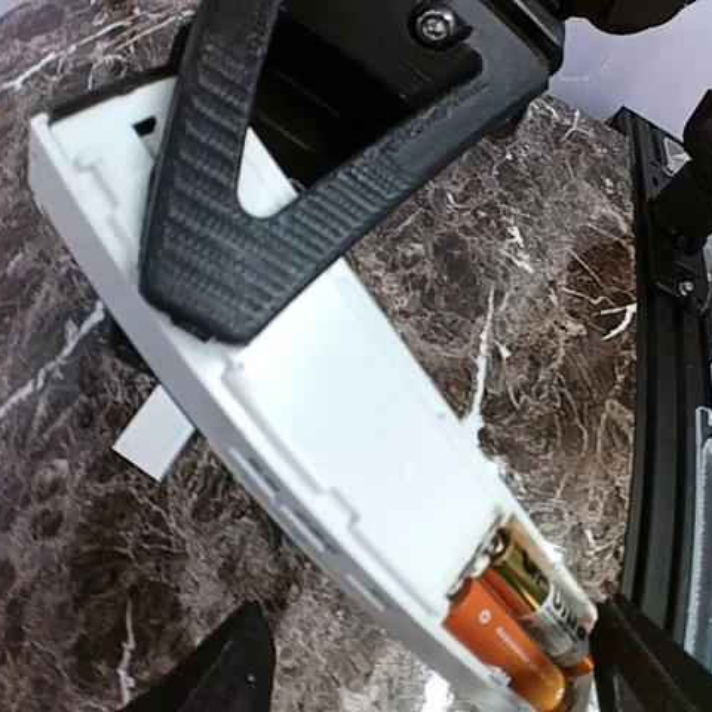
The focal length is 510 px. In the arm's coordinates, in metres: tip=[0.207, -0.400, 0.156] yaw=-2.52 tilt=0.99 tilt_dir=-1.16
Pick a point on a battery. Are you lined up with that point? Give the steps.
Battery: at (479, 622)
Going straight down, the gripper lands at: (434, 627)
Offset right in the picture ≈ 0.001 m
Offset up in the picture ≈ 0.000 m
Picture right, in the arm's axes = (cos(yaw), sin(yaw)) = (cos(-2.52), sin(-2.52)) = (-0.813, -0.582)
Picture up, in the arm's axes = (-sin(yaw), cos(yaw)) = (0.582, -0.813)
Move = offset right × picture right + offset up × picture up = 0.001 × (-0.813, -0.582) + 0.000 × (0.582, -0.813) = (-0.001, -0.001) m
Goal = tip + move = (0.207, -0.400) + (-0.001, -0.001) = (0.206, -0.401) m
Distance to move = √((-0.001)² + (-0.001)²) = 0.001 m
Lined up (within 0.02 m)? 0.001 < 0.02, so yes
